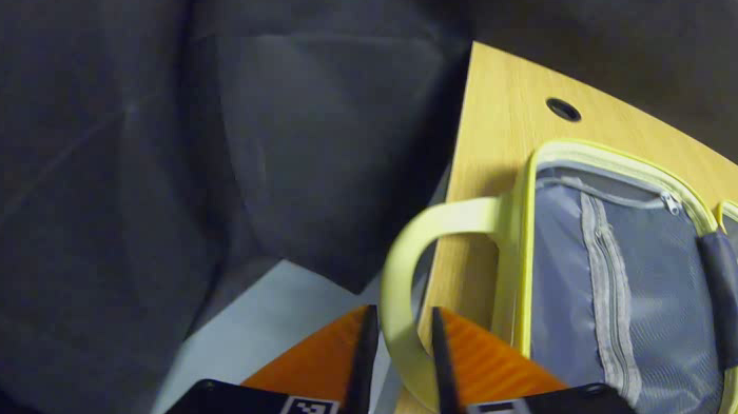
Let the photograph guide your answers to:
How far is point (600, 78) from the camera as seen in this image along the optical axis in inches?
17.33

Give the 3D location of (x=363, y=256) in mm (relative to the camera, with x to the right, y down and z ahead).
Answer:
(-17, 145, 856)

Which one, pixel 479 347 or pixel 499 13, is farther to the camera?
pixel 499 13

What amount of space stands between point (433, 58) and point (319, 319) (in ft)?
2.547

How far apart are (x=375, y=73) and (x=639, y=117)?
1.602 feet

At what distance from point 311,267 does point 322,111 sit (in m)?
0.558

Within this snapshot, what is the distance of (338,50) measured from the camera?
1.533 feet

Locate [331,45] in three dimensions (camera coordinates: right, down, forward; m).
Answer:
(-0.064, -0.278, 0.463)

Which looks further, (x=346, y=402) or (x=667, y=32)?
(x=667, y=32)

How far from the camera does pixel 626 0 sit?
29.5 cm

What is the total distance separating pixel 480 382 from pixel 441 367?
1.6cm

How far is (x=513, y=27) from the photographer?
0.421 meters

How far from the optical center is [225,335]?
803mm

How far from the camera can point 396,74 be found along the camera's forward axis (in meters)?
0.492

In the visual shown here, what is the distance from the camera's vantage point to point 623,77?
1.370 ft

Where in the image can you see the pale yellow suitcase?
(575,281)

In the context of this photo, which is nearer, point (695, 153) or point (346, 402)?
point (346, 402)

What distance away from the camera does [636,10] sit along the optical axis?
0.985 ft
